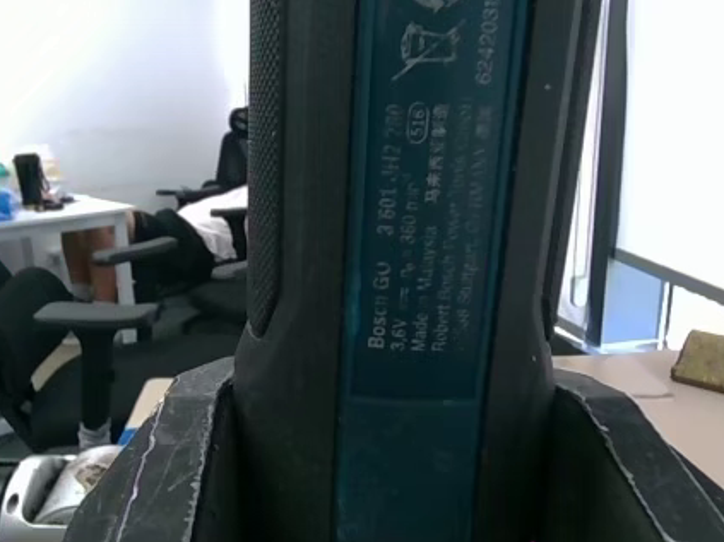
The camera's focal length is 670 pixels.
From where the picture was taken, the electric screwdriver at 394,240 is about 6 centimeters away.
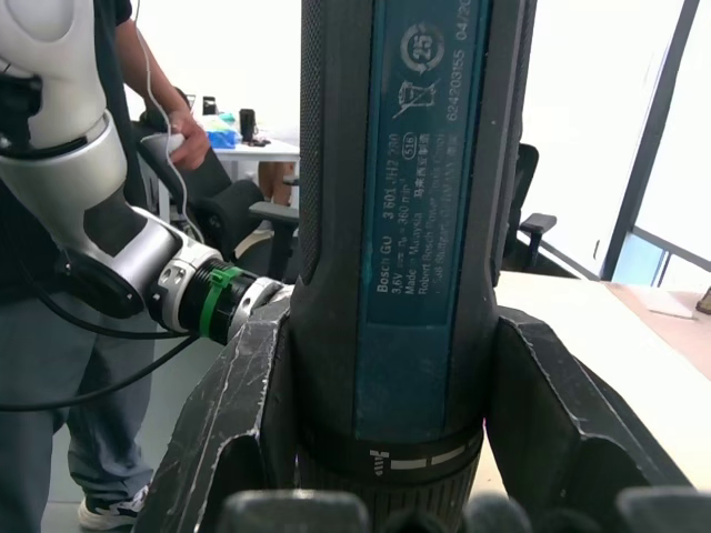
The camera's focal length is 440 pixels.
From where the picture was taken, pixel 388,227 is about 6 centimeters away.
